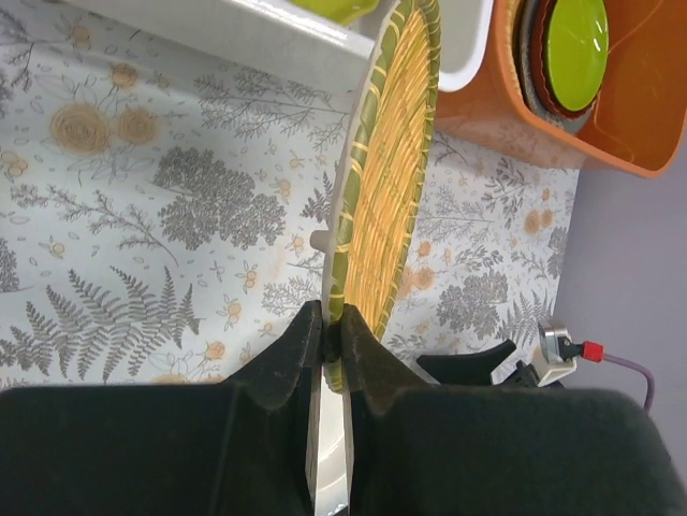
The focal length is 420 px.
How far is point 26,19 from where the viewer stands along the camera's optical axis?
11.64 inches

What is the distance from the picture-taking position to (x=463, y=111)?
15.86 inches

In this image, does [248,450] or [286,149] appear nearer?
[248,450]

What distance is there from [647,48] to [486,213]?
296mm

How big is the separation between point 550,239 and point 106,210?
0.649 metres

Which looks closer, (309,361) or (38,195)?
(309,361)

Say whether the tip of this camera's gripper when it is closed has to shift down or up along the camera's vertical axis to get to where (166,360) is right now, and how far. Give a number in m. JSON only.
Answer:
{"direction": "down", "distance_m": 0.072}

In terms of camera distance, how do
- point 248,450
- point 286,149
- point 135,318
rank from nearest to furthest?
point 248,450 → point 135,318 → point 286,149

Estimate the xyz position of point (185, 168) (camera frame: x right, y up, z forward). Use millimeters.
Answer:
(-131, 82, 368)

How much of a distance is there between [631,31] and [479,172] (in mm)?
281

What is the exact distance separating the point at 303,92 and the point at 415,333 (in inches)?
12.82

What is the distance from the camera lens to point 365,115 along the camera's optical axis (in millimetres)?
117

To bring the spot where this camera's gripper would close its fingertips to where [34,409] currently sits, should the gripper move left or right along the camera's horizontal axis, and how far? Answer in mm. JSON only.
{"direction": "left", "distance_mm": 22}

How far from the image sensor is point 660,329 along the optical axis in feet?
2.096

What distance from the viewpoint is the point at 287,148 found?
41.8 centimetres

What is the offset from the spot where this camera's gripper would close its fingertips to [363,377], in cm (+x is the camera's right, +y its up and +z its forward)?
(0.7, -0.5, -6.6)

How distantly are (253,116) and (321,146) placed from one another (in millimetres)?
78

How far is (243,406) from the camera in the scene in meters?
0.041

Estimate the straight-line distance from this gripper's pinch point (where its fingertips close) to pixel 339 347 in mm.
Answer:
16

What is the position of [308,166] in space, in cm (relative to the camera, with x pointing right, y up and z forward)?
(-2.7, 9.8, 43.4)

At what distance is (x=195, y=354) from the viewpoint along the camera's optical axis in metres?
0.397

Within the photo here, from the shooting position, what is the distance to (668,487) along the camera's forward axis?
0.029 meters

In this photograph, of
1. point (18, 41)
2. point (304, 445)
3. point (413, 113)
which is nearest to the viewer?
point (304, 445)

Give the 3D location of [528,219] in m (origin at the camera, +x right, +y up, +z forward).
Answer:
(0.302, 0.066, 0.653)

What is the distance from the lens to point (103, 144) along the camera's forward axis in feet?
1.089

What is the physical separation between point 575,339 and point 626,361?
88 millimetres

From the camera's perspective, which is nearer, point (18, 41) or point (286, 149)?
point (18, 41)
